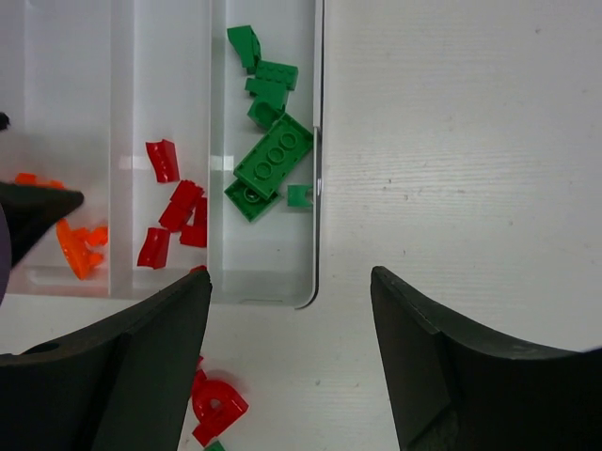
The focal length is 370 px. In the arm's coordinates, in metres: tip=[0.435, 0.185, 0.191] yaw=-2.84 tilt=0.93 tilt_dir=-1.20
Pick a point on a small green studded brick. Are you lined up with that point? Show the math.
Small green studded brick: pixel (297, 193)
Going straight down, the gripper lands at: (312, 262)
Offset right in the image ≈ -0.008 m
Offset up in the image ≈ 0.051 m
Image right, in the arm's axes = (cos(yaw), sin(yaw)) = (cos(-2.84), sin(-2.84)) = (-0.955, -0.297)
Image up, in the arm's axes = (-sin(yaw), cos(yaw)) = (0.297, -0.955)
Move = offset right × image right + offset up × image up = -0.008 × (-0.955, -0.297) + 0.051 × (0.297, -0.955) = (0.023, -0.046) m
Goal = tip + move = (0.435, 0.185) + (0.023, -0.046) = (0.458, 0.139) m
Distance to move = √(0.023² + (-0.046)²) = 0.051 m
Lined up (within 0.02 m)? 0.051 ≥ 0.02, so no
